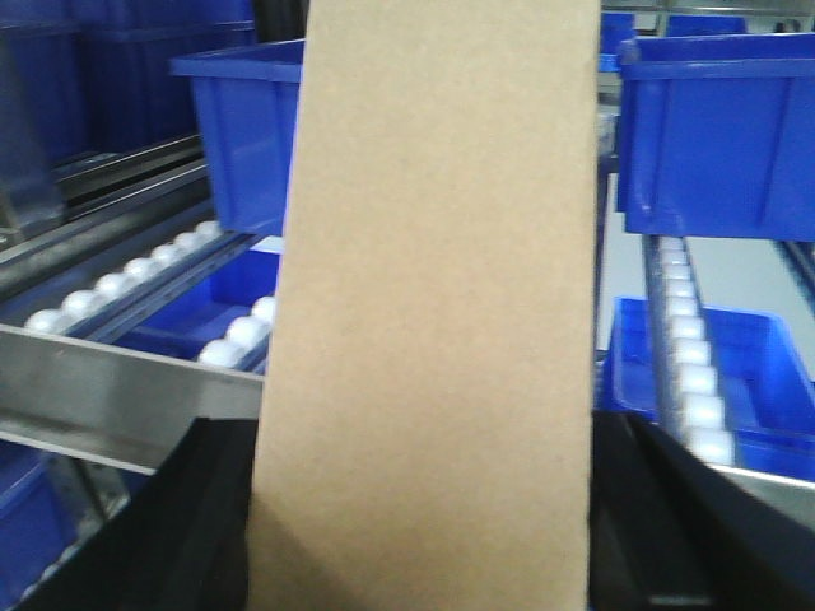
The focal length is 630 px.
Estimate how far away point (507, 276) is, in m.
0.097
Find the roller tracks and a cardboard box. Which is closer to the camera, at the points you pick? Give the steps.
Roller tracks: at (687, 368), depth ~ 45.0 cm
Cardboard box: at (432, 293), depth ~ 9.7 cm
Depths: 9.7 < 45.0
Closer: cardboard box
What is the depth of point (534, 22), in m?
0.101
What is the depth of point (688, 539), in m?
0.080
